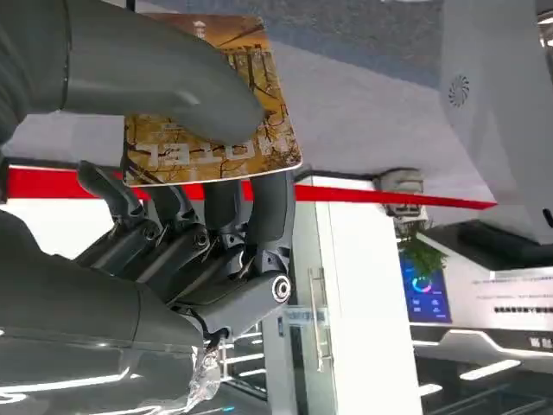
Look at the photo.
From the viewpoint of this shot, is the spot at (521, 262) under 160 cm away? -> Yes
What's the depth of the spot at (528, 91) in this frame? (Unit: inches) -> About 39.9 in
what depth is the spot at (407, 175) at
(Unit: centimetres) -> About 345.6 cm
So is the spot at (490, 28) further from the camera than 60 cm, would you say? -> Yes
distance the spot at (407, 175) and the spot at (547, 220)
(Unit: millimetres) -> About 2640 mm
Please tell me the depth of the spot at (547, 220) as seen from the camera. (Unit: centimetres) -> About 89.5 cm
